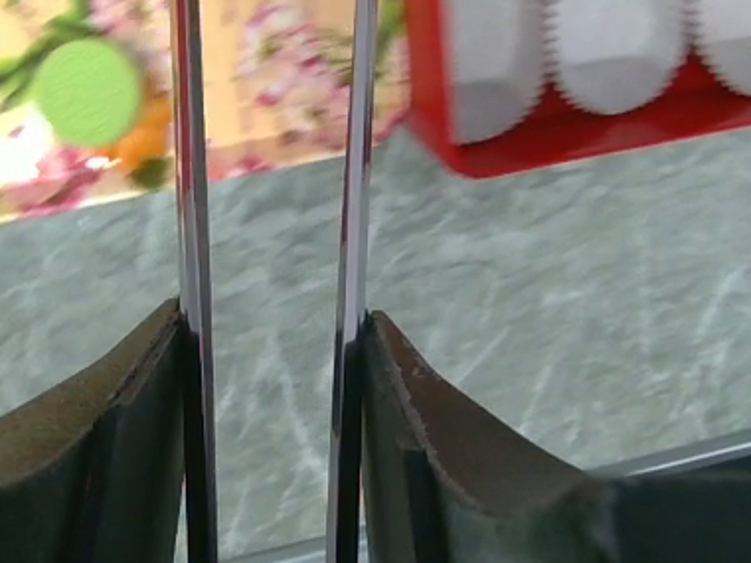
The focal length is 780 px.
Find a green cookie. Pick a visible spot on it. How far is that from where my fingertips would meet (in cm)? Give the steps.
Where the fingertips would meet: at (280, 322), depth ≈ 14.9 cm
Green cookie: at (87, 85), depth ≈ 31.1 cm
Forward = object depth − fingertip depth = 31.1 − 14.9 = 16.2 cm
Right of the fingertips ≈ -8.4 cm
Down from the fingertips ≈ -7.6 cm
Distance = √(forward² + right² + down²) = √(16.2² + (-8.4)² + (-7.6)²) = 19.8 cm
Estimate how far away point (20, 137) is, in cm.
33.1
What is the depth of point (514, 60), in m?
0.342
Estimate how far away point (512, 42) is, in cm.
34.0
